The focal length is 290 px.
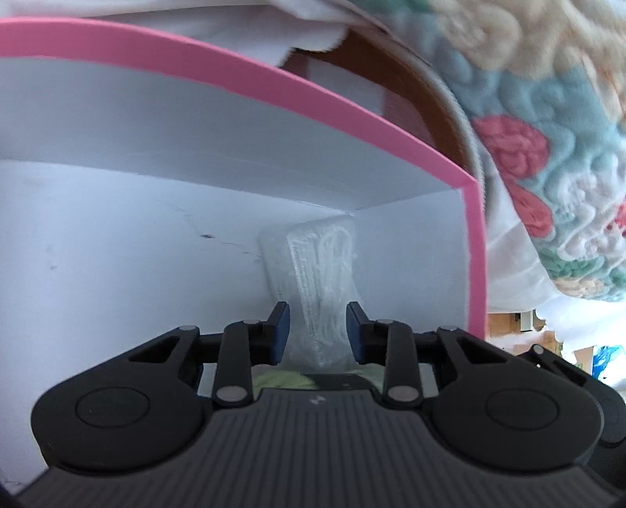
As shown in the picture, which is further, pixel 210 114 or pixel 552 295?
pixel 552 295

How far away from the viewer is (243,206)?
0.579 feet

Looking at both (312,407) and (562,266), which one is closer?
(312,407)

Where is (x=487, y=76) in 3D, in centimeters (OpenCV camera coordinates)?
(7.5, -7.2, 9.6)

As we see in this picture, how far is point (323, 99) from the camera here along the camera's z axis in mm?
86

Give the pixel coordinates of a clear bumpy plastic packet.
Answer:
[319,281]

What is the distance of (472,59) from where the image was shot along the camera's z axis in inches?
3.65

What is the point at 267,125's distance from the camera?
101mm

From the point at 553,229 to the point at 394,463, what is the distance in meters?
0.185

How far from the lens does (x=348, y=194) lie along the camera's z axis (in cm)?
18.1

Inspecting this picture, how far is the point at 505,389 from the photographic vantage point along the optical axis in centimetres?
5.3

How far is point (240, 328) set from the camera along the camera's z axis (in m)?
0.097

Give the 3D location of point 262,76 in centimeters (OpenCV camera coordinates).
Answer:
(-1.5, -4.8, 7.3)

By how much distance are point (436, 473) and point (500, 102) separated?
14.1cm

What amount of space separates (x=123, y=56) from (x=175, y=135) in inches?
1.94

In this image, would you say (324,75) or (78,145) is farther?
(324,75)

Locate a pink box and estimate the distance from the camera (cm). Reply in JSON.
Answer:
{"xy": [273, 84], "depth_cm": 7.8}

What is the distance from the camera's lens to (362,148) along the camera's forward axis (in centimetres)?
11.9

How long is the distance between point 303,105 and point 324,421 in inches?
3.53
